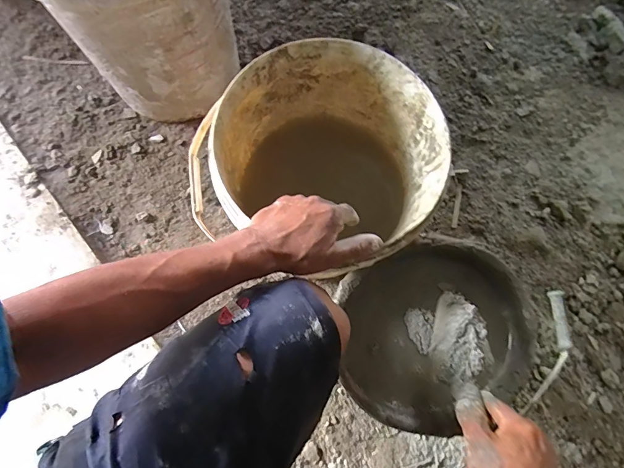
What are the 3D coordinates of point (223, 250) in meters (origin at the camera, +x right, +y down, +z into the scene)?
(-0.087, 0.017, 0.379)

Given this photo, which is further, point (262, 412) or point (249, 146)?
point (249, 146)

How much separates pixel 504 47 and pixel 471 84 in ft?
0.41

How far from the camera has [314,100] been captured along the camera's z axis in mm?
644

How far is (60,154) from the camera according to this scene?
0.79m

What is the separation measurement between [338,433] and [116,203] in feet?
2.02

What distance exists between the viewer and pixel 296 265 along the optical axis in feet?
1.34

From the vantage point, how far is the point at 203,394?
35.0 cm

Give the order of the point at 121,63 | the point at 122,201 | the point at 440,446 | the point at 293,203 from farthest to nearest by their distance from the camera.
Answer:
the point at 122,201, the point at 440,446, the point at 121,63, the point at 293,203

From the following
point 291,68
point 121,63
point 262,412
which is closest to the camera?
point 262,412

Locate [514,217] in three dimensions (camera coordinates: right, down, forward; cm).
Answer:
(41.4, -3.3, 78.4)

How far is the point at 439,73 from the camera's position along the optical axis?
87.0 centimetres

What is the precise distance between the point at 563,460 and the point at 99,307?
2.546ft

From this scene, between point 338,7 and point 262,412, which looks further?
point 338,7

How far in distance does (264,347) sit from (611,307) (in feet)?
2.38

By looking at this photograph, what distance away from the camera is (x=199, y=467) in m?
0.34

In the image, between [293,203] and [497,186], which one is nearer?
[293,203]

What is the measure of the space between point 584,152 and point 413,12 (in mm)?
497

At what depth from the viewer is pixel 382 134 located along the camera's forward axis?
65.6cm

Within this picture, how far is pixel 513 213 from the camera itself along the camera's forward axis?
0.79 meters

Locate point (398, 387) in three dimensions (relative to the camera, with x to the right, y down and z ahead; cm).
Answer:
(12.6, 22.3, 55.8)

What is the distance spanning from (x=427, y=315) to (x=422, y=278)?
0.06 meters

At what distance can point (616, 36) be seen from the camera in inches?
32.60
